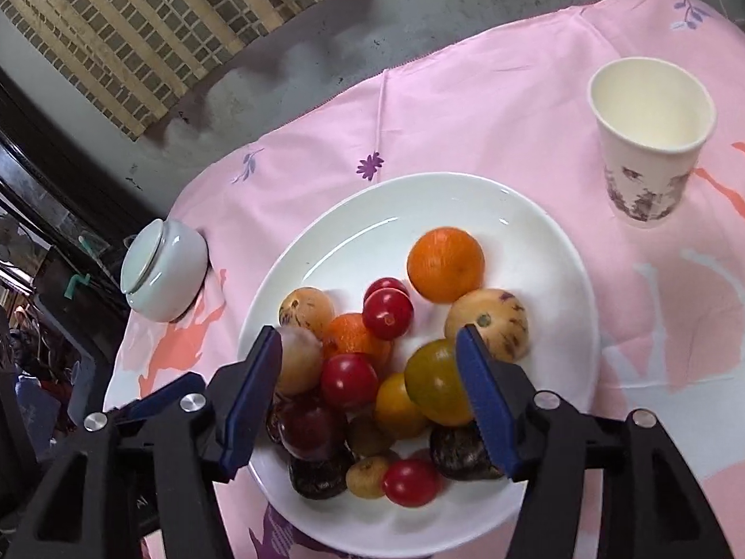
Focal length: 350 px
Input: If this image were rotated a full 360 degrees, on which side of the paper cup located at (657, 117) would the red fruit located at (389, 309) be, left or right?
Output: Left.
Input: In the image, which direction should the tan round fruit located at (497, 314) be nudged to increase its distance from the paper cup located at (657, 117), right or left?
Output: Left.
